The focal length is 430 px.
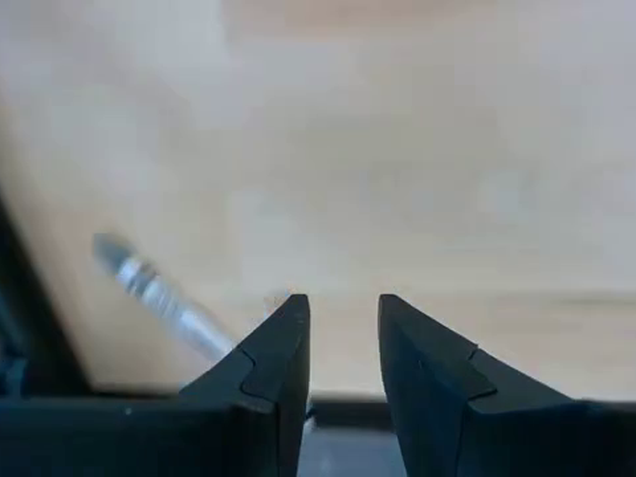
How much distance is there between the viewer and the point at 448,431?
65 mm

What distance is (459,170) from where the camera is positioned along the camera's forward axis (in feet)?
0.427

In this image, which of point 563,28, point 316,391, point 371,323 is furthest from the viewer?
point 316,391

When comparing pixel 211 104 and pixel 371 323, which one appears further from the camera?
pixel 371 323

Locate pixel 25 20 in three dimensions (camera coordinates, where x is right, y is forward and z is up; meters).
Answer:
(-0.094, 0.135, 0.070)

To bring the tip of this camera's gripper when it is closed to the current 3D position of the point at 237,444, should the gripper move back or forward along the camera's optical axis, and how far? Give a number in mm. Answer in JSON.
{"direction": "back", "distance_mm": 73}

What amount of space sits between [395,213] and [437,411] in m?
0.080

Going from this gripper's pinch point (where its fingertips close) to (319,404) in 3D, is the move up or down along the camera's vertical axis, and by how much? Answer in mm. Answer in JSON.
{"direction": "down", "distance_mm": 54}

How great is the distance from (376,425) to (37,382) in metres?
0.154

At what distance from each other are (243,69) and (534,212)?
9.8cm

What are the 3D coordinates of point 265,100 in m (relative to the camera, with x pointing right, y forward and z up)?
(-0.016, 0.132, 0.042)

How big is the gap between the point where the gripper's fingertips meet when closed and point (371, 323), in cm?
5.7

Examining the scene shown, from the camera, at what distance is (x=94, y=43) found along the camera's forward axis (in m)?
0.134

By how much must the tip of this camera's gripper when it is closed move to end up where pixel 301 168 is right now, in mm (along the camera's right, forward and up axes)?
(-13, 30, 43)

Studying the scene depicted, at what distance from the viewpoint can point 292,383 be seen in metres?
0.070

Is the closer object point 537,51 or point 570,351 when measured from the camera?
point 537,51

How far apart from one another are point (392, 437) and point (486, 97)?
0.147 meters

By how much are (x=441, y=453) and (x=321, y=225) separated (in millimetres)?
91

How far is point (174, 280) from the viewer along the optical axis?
173mm

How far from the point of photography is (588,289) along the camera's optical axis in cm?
14.0

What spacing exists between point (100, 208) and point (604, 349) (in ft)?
0.626

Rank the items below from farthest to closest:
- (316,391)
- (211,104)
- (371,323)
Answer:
(316,391) → (371,323) → (211,104)

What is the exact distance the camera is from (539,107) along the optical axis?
4.65 inches

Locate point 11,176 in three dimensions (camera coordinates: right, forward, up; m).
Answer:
(-0.121, 0.166, 0.024)

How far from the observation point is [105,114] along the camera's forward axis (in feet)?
0.475

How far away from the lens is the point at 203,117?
138 millimetres

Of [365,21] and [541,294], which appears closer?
[365,21]
